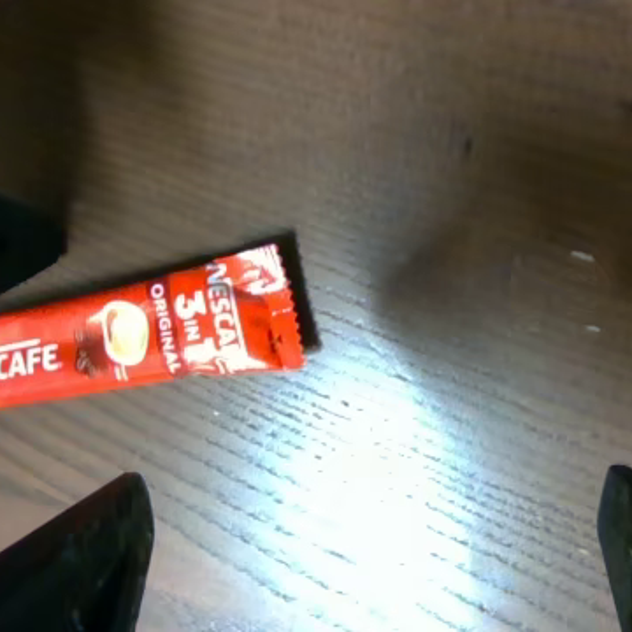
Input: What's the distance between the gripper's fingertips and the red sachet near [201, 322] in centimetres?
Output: 8 cm
